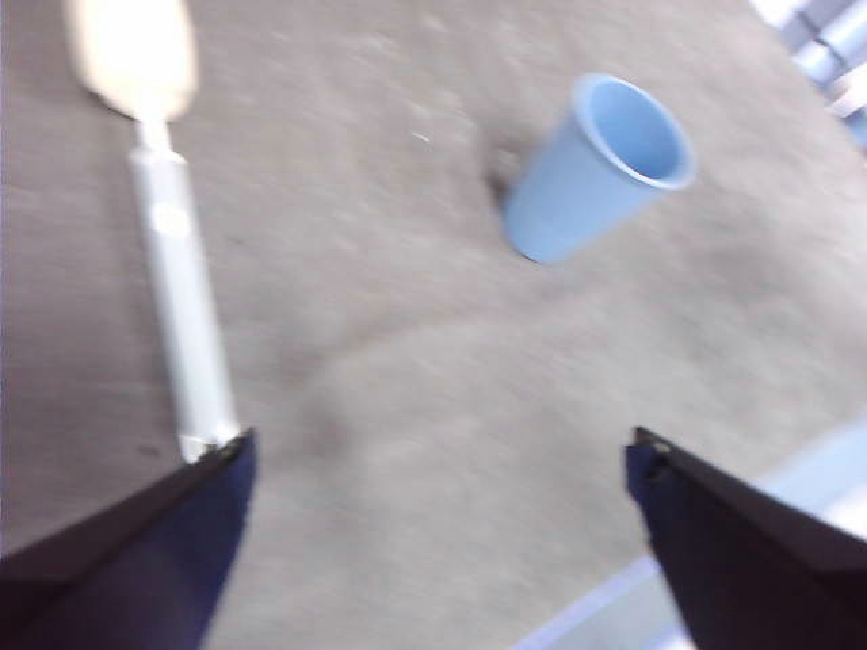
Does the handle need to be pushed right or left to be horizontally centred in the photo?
Right.

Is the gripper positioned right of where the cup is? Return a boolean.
False

